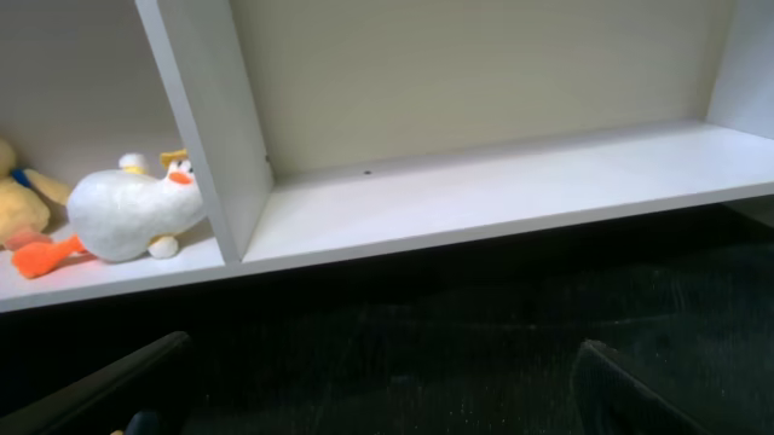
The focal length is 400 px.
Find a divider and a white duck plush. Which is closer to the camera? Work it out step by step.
Divider: at (189, 24), depth ≈ 26.4 cm
White duck plush: at (133, 209), depth ≈ 29.8 cm
Depths: 26.4 < 29.8
Closer to the camera: divider
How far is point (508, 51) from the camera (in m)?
0.412
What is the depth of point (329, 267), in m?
0.448
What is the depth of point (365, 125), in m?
0.430
